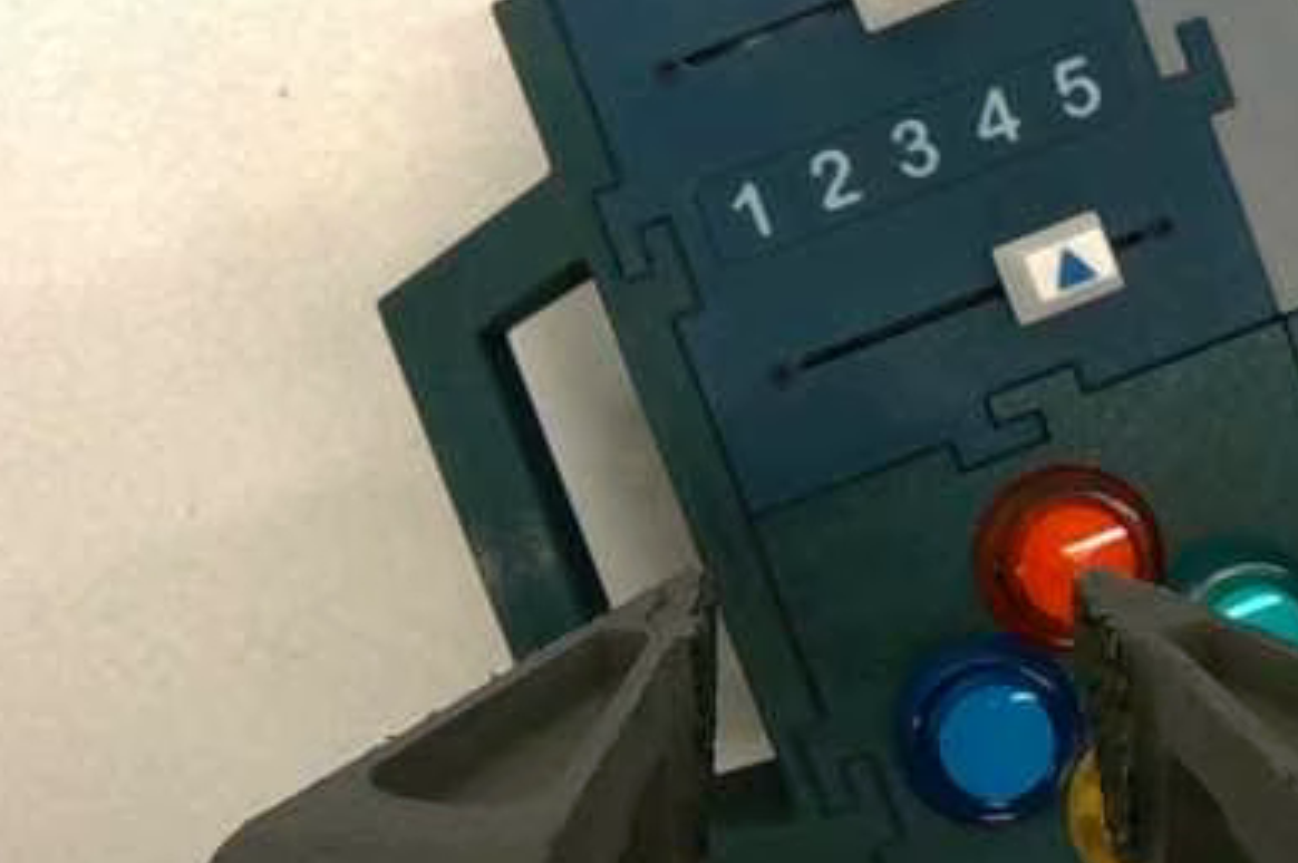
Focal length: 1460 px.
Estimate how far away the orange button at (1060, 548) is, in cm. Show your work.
True size ≈ 3.1 cm
Opposite edges: (991, 605), (1134, 489)
Apparent size = √((1134 − 991)² + (605 − 489)²) = 184 px
Depth = focal length × true size ÷ apparent size = 1460 × 3.1 ÷ 184 = 24.6 cm
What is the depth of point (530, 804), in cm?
8.9
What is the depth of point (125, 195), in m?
0.328
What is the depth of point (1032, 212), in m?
0.247
